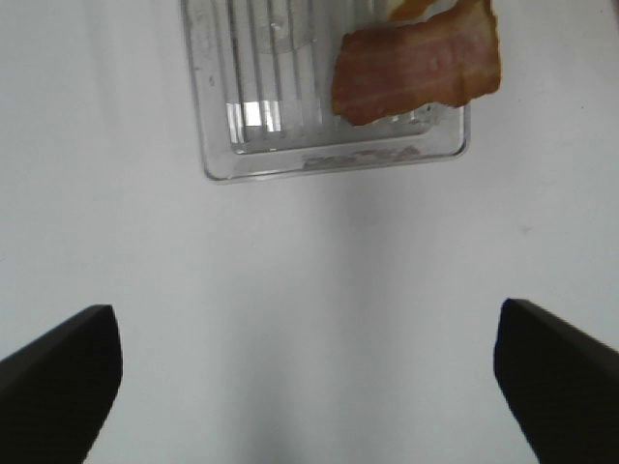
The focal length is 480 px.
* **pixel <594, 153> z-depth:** 11.4 inches.
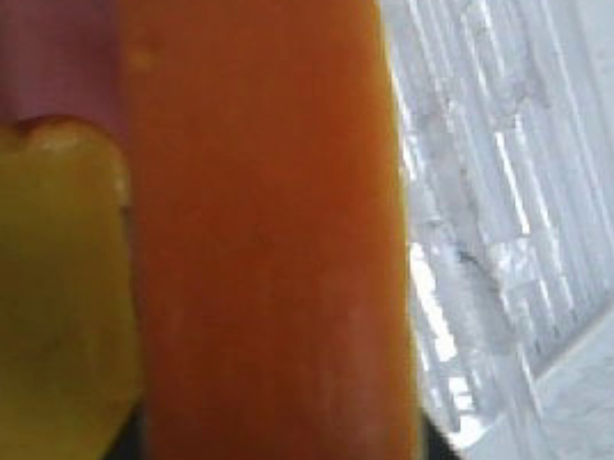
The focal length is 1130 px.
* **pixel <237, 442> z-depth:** 2.8 inches.
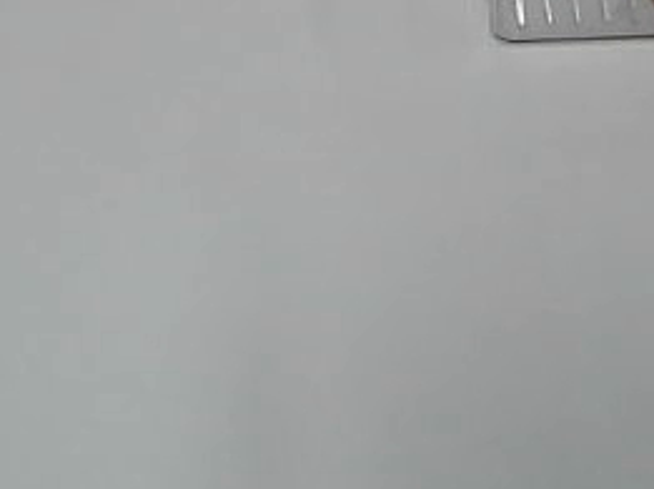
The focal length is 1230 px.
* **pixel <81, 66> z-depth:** 18.5 inches.
